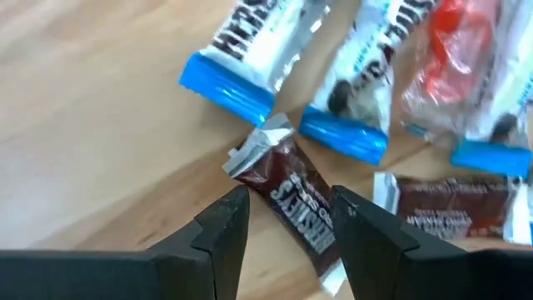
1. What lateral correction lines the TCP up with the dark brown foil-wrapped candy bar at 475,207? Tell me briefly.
Estimate: 3.2 in to the right.
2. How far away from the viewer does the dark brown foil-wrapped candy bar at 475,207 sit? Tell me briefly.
4.6 in.
